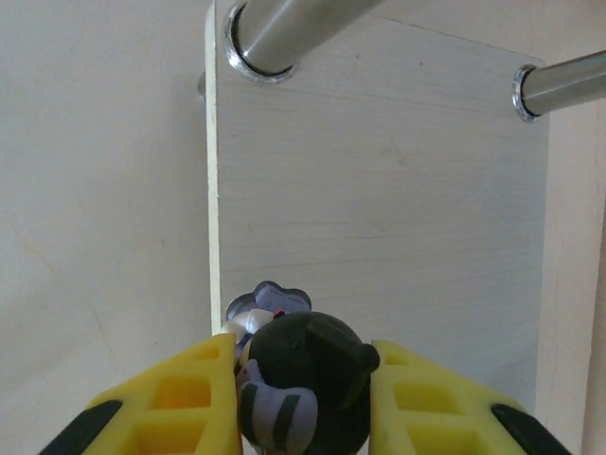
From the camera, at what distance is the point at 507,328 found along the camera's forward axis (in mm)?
215

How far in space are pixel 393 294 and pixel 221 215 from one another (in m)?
0.090

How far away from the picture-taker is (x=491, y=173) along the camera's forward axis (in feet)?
0.651

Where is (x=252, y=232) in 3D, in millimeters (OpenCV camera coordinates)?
(-18, 2, 141)

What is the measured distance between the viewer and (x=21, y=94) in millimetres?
158

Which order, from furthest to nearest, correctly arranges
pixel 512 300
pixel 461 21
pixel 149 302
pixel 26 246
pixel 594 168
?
pixel 594 168, pixel 461 21, pixel 512 300, pixel 149 302, pixel 26 246

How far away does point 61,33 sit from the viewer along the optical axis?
0.163 meters

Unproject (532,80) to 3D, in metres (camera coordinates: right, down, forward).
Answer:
(0.124, -0.079, 0.197)

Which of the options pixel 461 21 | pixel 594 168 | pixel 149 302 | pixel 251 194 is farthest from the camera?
pixel 594 168

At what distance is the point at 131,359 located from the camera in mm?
186

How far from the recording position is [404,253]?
17.6cm

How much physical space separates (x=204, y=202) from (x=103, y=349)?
8.7cm

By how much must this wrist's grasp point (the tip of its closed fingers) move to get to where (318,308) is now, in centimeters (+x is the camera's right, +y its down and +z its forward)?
(0.6, 0.1, 6.3)

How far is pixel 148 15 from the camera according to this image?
0.583 feet

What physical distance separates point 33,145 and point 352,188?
5.54 inches

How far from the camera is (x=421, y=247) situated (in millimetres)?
180

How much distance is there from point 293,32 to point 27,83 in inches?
4.99

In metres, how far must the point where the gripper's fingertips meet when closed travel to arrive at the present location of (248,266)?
0.055

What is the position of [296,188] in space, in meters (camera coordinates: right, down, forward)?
(-0.002, -0.016, 0.148)

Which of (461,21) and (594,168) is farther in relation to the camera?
(594,168)

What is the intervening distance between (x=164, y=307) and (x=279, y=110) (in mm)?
117

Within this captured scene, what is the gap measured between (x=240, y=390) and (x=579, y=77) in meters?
0.209

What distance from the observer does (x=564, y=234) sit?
1.132ft

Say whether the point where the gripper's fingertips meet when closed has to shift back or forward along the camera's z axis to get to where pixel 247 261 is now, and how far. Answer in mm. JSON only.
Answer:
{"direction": "forward", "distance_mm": 47}

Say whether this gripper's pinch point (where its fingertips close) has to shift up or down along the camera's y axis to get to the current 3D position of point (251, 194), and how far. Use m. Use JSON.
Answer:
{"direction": "up", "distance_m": 0.046}

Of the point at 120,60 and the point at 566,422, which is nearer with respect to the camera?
the point at 120,60

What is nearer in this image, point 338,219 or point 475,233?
point 338,219
